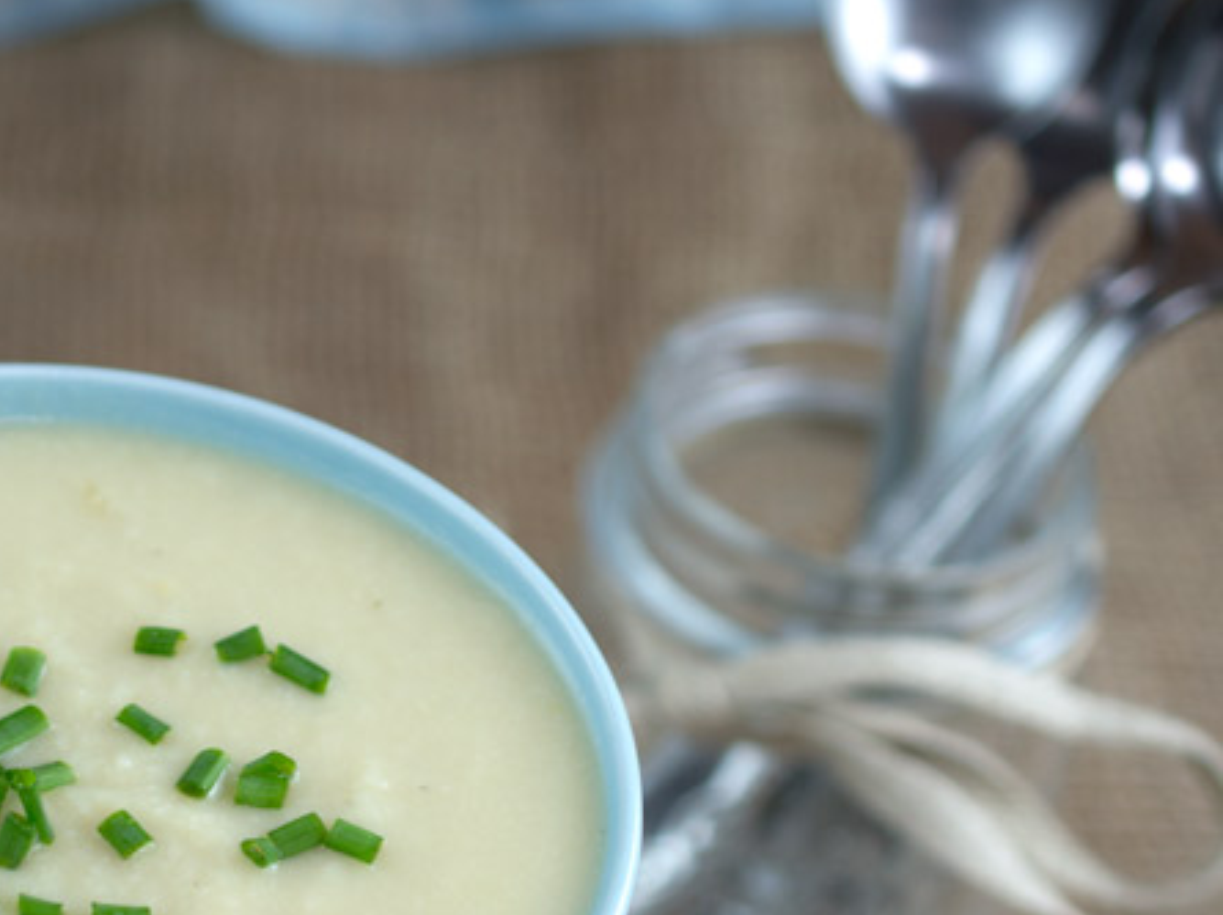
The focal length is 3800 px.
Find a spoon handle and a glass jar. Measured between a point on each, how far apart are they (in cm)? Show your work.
Spoon handle: pixel (913, 328), depth ≈ 49.5 cm
Glass jar: pixel (768, 575), depth ≈ 47.8 cm
Difference across the image ≈ 3.9 cm
Depth difference = 49.5 - 47.8 = 1.7 cm
Distance = √(difference across the image² + depth difference²) = √(3.9² + 1.7²) = 4.3 cm
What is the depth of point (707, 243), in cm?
59.3
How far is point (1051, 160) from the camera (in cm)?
50.5
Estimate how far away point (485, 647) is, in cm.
37.8
